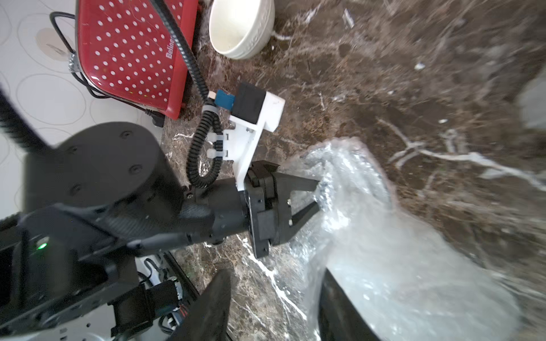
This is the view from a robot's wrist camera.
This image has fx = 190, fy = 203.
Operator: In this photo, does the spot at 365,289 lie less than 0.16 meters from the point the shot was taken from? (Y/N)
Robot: N.
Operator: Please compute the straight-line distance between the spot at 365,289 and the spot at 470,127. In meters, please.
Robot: About 0.181 meters.
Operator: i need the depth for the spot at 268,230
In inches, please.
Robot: About 6.7 inches.
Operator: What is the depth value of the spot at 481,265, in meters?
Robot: About 0.163 meters.
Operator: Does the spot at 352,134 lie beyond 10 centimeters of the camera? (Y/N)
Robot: Y.
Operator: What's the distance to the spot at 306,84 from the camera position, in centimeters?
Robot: About 27.0 centimeters.
